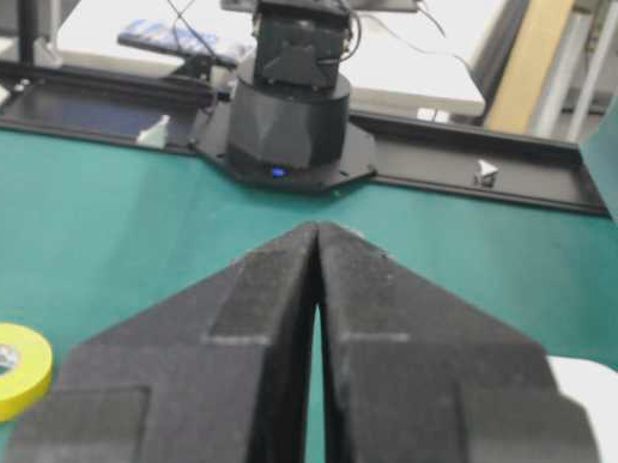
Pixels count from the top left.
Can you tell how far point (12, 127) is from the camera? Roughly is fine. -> 81 centimetres
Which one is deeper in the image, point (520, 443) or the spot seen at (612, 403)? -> the spot seen at (612, 403)
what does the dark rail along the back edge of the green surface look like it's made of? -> metal
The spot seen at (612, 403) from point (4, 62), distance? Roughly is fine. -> 77 centimetres
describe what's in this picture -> Dark gripper fingers reach over a green work surface with a yellow roll on the left and a white object at lower right, while a black robot base stands at the back in front of a white tabletop.
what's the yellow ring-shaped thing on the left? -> a roll of tape
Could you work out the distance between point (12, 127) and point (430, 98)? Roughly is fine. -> 63 centimetres
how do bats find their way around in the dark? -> Most bats use echolocation, making high-pitched calls and listening for the echoes.
